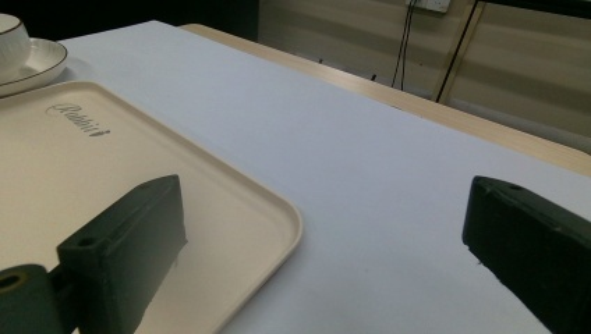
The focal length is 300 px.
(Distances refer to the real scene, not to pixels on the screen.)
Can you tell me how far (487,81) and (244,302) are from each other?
1.445 m

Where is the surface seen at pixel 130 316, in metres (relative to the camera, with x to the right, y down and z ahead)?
(-0.035, 0.032, 0.064)

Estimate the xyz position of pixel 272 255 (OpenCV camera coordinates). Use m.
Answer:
(-0.015, 0.063, 0.218)

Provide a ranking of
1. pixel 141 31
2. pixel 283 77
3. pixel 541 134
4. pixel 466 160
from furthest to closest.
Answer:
pixel 541 134
pixel 141 31
pixel 283 77
pixel 466 160

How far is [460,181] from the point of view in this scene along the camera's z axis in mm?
295

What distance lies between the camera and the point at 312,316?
188 mm

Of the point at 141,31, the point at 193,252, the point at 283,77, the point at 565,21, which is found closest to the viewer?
the point at 193,252

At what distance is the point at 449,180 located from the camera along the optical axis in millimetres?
296

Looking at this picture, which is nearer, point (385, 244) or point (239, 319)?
point (239, 319)

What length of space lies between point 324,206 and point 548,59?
134.2 centimetres

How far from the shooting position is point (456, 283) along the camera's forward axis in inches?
8.33

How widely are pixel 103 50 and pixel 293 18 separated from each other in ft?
4.236

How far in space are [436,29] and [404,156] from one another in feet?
3.943

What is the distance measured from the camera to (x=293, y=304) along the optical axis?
0.636ft

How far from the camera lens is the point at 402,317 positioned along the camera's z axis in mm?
191

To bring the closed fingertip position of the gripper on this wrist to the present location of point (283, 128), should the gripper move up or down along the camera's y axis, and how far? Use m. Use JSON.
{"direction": "up", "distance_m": 0.053}

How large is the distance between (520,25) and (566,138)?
48.9 cm

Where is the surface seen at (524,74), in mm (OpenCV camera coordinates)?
(914, -369, 1187)

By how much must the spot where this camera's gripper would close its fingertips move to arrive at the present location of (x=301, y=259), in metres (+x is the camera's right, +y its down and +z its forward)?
(-0.003, 0.059, 0.107)

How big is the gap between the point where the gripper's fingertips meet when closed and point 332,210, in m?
0.150

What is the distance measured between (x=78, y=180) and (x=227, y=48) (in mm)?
361

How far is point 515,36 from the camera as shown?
1.143 metres

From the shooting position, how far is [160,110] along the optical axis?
365mm

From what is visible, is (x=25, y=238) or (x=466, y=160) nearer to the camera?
(x=25, y=238)

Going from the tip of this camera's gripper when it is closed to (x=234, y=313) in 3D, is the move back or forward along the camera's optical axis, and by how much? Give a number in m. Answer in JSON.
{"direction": "forward", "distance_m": 0.072}

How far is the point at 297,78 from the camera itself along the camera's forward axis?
0.456 meters
